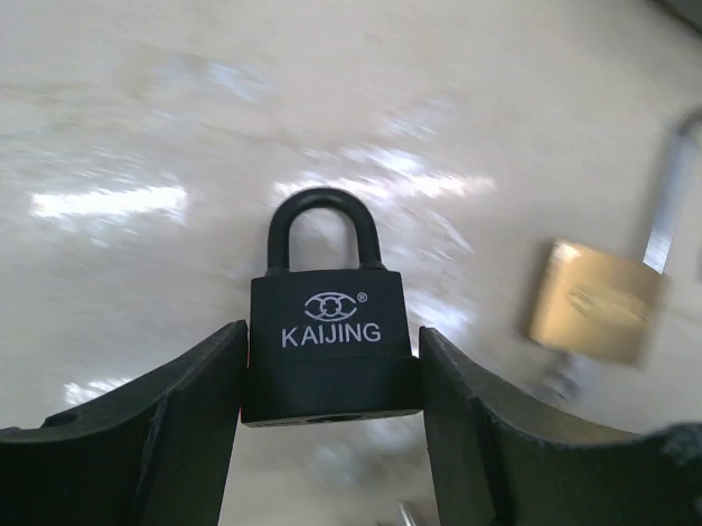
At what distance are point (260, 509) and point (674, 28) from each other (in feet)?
0.959

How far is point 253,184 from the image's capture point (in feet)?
0.584

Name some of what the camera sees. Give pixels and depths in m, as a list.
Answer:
- black padlock (328, 340): 0.135 m
- brass padlock (596, 317): 0.193 m

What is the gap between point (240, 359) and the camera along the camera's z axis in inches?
5.33

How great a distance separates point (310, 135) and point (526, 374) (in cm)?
14.6

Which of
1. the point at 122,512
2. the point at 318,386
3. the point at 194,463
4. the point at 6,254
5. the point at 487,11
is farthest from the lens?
the point at 487,11

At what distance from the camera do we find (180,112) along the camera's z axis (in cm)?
17.2

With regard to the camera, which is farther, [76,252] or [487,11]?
[487,11]

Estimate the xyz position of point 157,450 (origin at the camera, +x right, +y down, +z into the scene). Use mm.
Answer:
(-36, 34, 80)

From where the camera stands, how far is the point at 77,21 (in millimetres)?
164

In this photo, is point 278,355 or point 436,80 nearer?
point 278,355

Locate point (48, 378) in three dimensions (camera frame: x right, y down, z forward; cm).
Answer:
(-11.8, 4.5, 17.0)

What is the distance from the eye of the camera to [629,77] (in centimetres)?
20.3

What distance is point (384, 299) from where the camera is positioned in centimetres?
14.4

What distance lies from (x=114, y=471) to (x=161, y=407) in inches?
0.68

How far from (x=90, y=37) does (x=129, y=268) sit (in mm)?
88

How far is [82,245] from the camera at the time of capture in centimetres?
16.9

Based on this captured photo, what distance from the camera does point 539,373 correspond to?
205 millimetres
